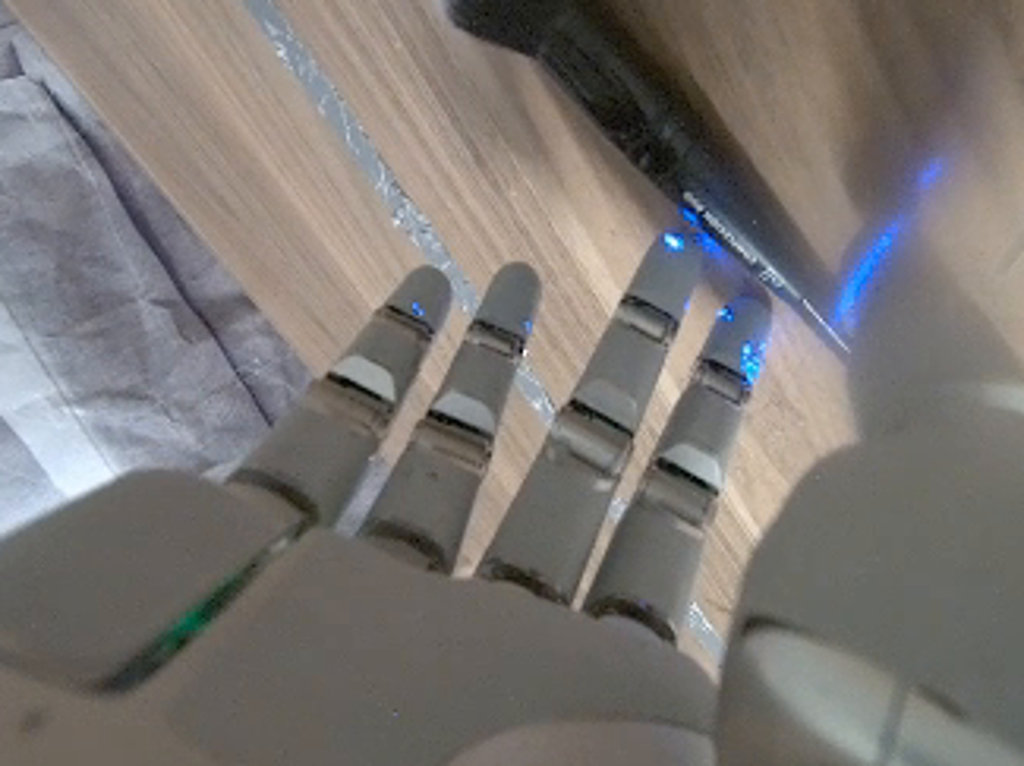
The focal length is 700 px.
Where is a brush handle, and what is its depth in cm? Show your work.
Position in the image: (666, 137)
Endpoints: (557, 22), (824, 303)
Apparent span = sqrt((824 - 557)^2 + (303 - 22)^2) = 388 px
True span: about 8.3 cm
Depth = focal length * true span / apparent span = 700 * 8.3 / 388 = 15.0 cm
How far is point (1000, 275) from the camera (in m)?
0.134
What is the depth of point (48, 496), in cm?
41.6
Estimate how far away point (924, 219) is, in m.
0.137
